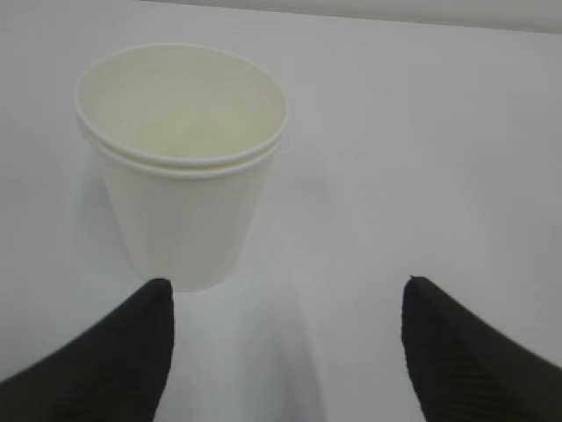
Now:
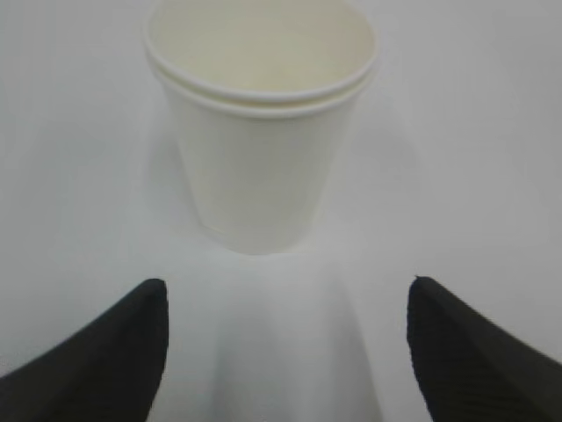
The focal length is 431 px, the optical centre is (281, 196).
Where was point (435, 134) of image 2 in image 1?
[357, 175]
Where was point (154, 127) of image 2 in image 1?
[89, 169]
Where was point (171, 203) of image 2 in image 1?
[105, 245]
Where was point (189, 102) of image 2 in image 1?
[118, 164]
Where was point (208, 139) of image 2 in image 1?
[137, 195]
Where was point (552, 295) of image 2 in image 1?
hidden
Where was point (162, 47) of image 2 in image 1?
[94, 109]
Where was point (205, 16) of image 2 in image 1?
[138, 77]
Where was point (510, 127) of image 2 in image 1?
[422, 169]
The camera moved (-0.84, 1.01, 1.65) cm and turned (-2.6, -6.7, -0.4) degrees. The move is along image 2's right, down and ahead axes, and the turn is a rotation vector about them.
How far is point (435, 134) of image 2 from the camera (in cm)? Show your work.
Match in image 1: (357, 175)
Lens distortion: small
Corrected for the turn = (357, 175) rotated by (2.6, 6.7, 0.4) degrees = (411, 155)
Shift in x = 411 - 435 = -24 px
Pixels from centre = 411 - 281 = 130 px
Depth = (focal length × move right - pixels from centre × move ahead) / shift = (431 × (-0.84) - 130 × 1.65) / (-24) = (-362.04 - 214.5) / (-24) = -576.54 / (-24) = 24.0 cm
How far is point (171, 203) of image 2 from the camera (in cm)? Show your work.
Match in image 1: (105, 245)
Lens distortion: small
Corrected for the turn = (105, 245) rotated by (2.6, 6.7, 0.4) degrees = (162, 223)
Shift in y = 223 - 203 = 20 px
Pixels from centre = 223 - 196 = 27 px
Depth = (focal length × move down - pixels from centre × move ahead) / shift = (431 × 1.01 - 27 × 1.65) / 20 = (435.31 - 44.55) / 20 = 390.76 / 20 = 19.5 cm
